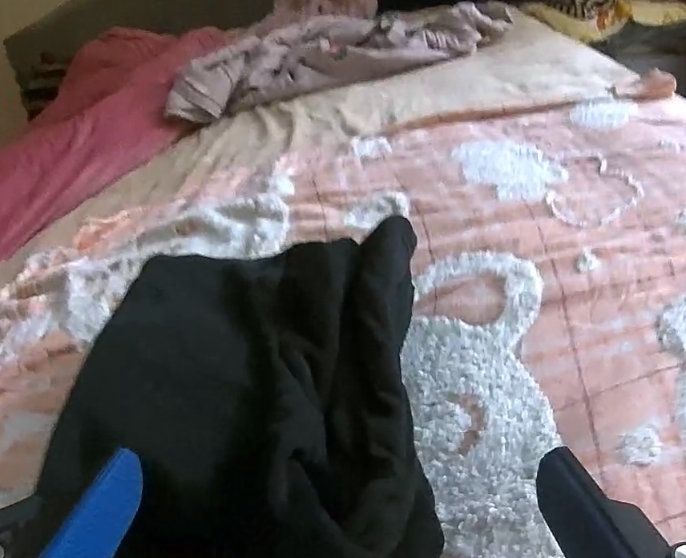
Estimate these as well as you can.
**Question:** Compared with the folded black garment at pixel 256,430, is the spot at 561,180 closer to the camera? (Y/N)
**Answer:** N

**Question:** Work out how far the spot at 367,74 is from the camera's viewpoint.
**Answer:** Approximately 83.6cm

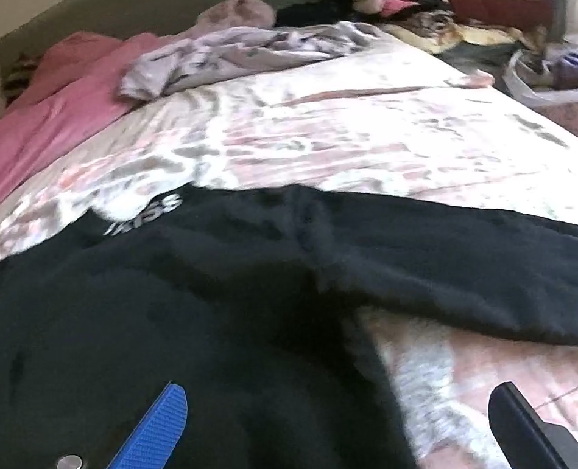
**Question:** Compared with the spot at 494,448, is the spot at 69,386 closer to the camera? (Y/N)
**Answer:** N

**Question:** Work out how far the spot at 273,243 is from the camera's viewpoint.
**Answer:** Approximately 29.5cm

